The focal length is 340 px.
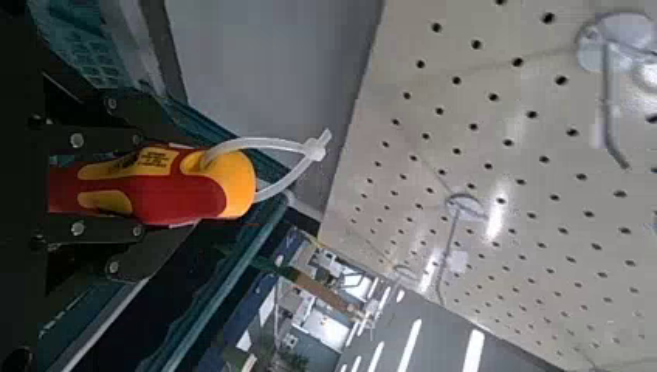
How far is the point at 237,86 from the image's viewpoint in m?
0.41

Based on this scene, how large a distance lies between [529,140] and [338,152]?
8.41 inches

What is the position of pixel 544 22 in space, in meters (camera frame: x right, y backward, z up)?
(0.126, -0.196, 0.099)

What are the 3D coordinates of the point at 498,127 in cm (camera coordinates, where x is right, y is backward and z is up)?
(12.7, -25.4, 4.7)

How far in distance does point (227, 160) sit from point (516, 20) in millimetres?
195

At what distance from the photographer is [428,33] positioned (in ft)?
0.76

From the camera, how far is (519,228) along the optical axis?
1.026 ft

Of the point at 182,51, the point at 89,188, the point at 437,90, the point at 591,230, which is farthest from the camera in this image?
the point at 182,51

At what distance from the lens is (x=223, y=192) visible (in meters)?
0.11

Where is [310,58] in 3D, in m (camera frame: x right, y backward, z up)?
(-0.020, -0.335, 0.132)

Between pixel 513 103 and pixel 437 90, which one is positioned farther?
pixel 437 90

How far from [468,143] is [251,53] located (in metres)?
0.25

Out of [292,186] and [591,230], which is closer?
[591,230]

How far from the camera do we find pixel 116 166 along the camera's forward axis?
0.11 meters

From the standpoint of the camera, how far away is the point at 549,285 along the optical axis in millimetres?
349

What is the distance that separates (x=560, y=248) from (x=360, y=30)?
0.882 feet

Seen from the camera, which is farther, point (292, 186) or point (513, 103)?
point (292, 186)

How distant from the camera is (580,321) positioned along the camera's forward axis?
0.37 m

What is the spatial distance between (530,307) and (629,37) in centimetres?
31.4

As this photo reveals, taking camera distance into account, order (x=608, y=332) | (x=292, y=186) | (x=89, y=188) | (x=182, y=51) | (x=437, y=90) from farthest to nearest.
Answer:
(x=292, y=186), (x=182, y=51), (x=608, y=332), (x=437, y=90), (x=89, y=188)

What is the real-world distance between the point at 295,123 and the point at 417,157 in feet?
0.55

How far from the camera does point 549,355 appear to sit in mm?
448

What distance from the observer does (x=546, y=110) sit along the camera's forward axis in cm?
22.9
